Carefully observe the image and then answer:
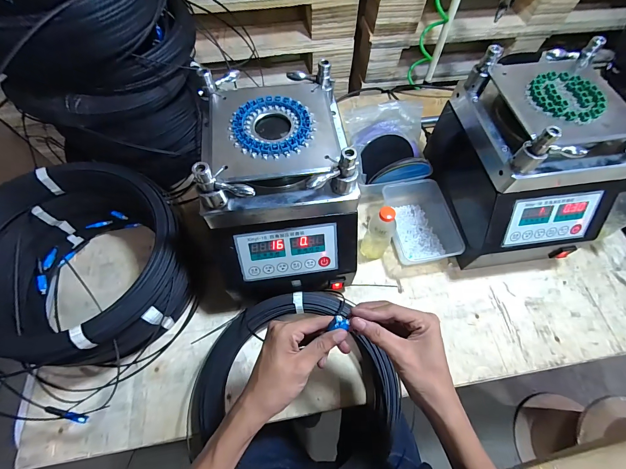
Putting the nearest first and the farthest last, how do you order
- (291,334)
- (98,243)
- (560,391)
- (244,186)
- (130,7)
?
(291,334)
(244,186)
(130,7)
(98,243)
(560,391)

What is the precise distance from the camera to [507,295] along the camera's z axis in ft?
1.91

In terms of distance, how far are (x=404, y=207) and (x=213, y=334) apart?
18.85 inches

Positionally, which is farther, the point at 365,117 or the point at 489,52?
the point at 365,117

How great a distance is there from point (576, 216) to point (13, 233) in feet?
3.06

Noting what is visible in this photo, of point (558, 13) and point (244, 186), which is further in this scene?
point (558, 13)

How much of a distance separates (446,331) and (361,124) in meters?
0.44

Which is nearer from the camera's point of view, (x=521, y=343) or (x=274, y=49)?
(x=521, y=343)

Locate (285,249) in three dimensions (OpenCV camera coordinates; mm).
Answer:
(-42, 23, 448)

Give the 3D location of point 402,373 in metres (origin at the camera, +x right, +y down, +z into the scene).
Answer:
(0.097, 0.150, 0.316)

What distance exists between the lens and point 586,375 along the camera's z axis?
122.7 cm

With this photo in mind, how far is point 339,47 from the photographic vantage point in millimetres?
843

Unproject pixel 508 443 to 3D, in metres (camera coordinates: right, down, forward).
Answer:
(0.753, 0.808, 1.129)

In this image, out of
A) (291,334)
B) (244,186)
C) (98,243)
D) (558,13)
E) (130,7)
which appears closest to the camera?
(291,334)

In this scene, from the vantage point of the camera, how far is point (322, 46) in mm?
820

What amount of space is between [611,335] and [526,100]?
47.4cm

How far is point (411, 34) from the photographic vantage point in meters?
0.81

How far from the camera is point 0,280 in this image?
460 millimetres

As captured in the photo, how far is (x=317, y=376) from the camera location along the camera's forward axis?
50.8cm

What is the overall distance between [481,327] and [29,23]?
83.4cm

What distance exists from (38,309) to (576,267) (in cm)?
104.1

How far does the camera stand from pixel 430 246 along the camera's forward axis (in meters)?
0.61

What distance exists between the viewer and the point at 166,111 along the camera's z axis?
1.861 ft
